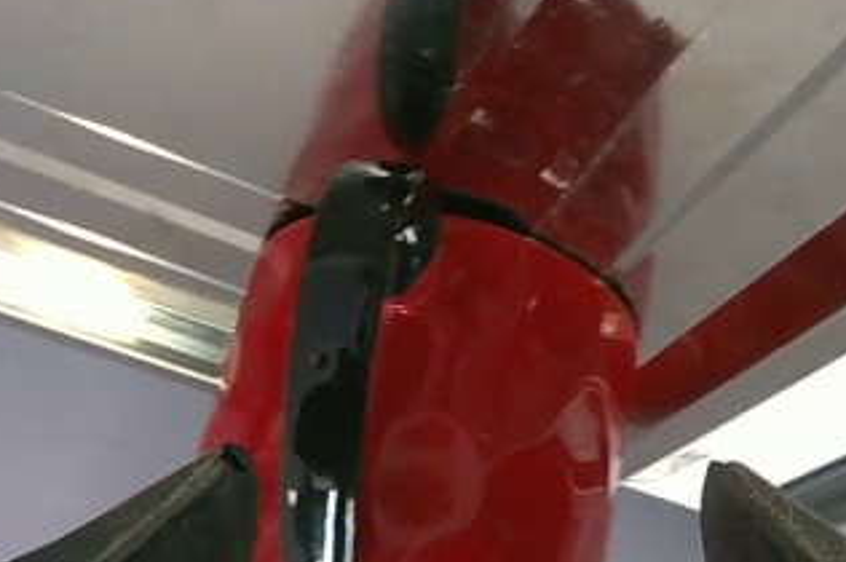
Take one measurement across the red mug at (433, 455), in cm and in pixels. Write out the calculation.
Actual span ~ 7.4 cm
Opposite edges: (216, 413), (610, 491)
Span in the image = sqrt((610 - 216)**2 + (491 - 413)**2) = 402 px
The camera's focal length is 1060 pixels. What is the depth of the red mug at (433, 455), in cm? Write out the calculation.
Depth = focal length * actual span / span in the image = 1060 * 7.4 / 402 = 19.5 cm
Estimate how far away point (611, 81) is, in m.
0.163
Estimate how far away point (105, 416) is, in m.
0.301
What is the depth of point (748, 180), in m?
0.177
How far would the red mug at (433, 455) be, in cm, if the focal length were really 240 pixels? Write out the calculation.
Depth = focal length * actual span / span in the image = 240 * 7.4 / 402 = 4.4 cm
